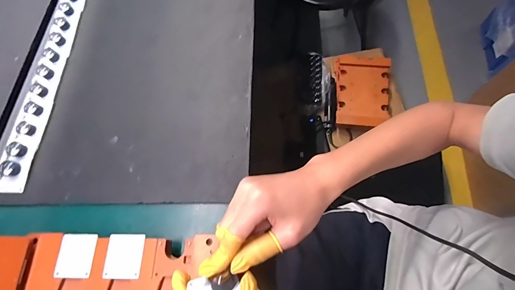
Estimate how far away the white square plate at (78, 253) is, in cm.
36.0
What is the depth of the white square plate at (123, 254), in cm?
36.0
